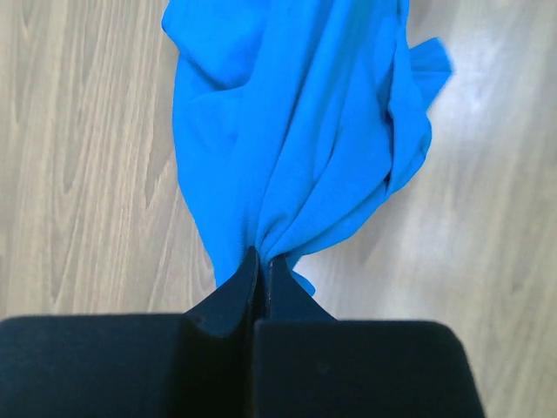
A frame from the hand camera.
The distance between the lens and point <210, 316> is 77 millimetres.
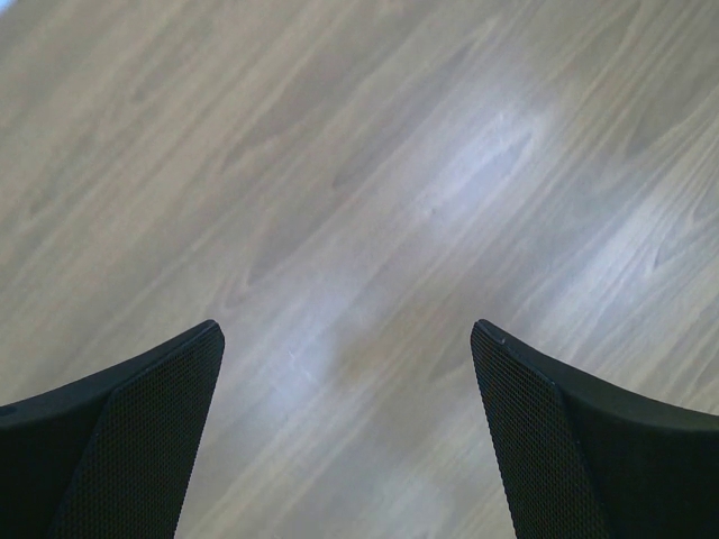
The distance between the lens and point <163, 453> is 106 millimetres.
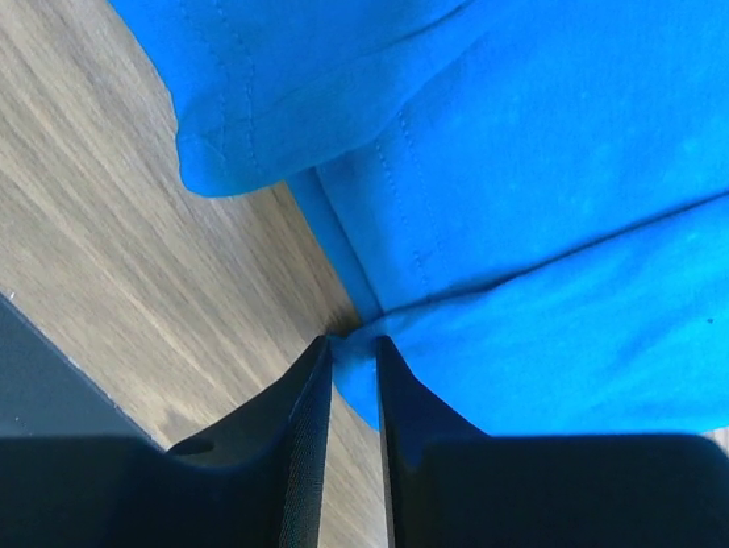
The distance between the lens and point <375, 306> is 144 millimetres.
